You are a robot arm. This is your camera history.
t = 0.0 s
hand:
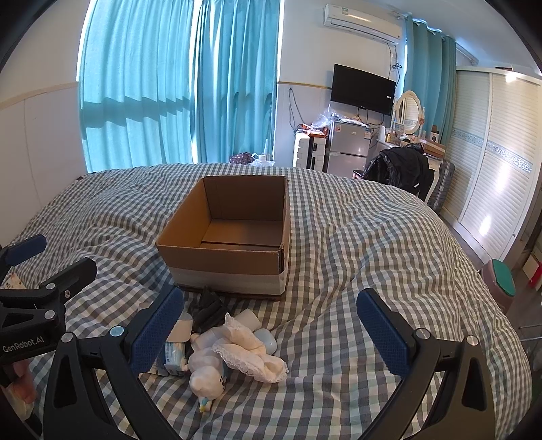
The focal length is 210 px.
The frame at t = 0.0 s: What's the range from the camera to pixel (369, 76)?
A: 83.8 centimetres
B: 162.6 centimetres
B
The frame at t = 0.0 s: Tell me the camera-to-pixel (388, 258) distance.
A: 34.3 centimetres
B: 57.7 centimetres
A
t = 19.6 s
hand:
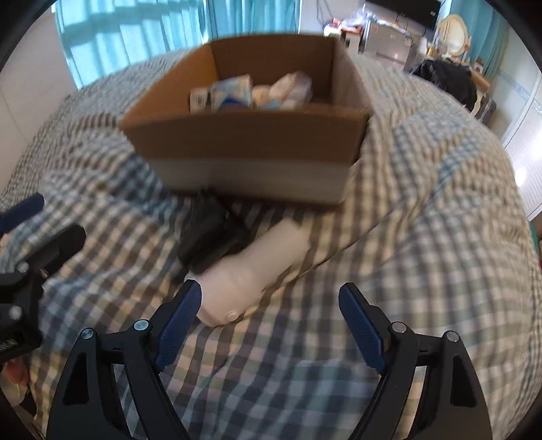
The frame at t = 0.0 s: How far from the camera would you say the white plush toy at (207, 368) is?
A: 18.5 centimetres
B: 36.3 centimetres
A
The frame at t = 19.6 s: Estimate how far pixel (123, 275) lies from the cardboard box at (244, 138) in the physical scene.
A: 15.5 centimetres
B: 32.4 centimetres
A
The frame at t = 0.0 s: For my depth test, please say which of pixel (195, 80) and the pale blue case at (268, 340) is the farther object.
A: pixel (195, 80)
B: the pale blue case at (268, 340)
A
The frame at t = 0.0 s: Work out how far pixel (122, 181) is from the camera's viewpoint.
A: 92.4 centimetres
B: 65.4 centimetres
B
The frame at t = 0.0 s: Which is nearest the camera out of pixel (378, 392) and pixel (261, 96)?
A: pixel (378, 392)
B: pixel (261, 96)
A
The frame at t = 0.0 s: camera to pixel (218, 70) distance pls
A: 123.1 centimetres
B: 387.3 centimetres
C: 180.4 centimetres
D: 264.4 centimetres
C
